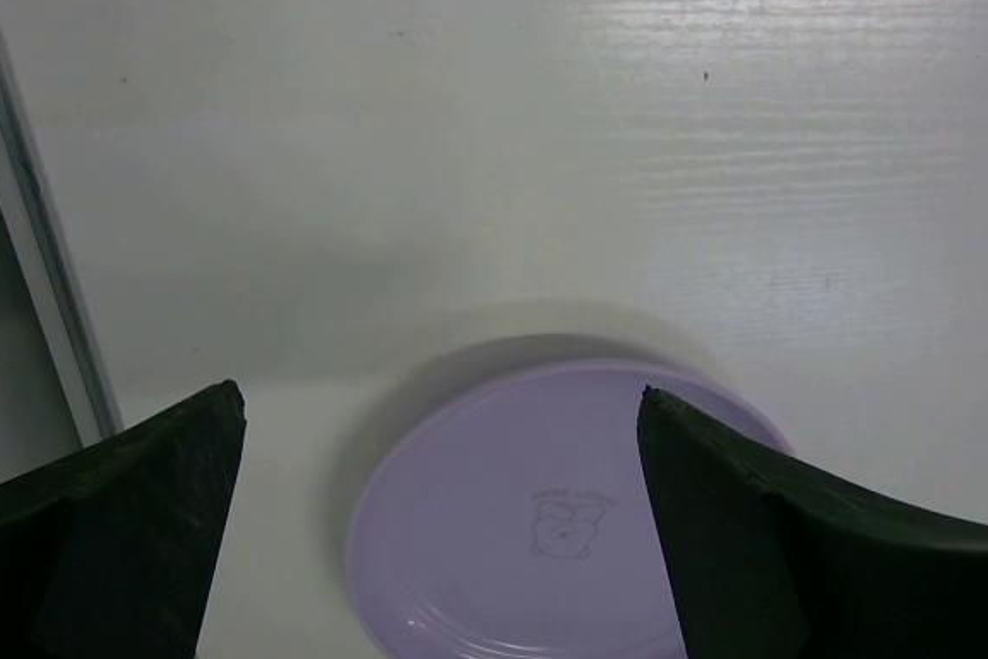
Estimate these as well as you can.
How far to go forward till I'm level with the lavender plate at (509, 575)? Answer: 2.9 centimeters
Please report the left/right offset of the lavender plate from the gripper. Answer: right by 2.3 centimeters
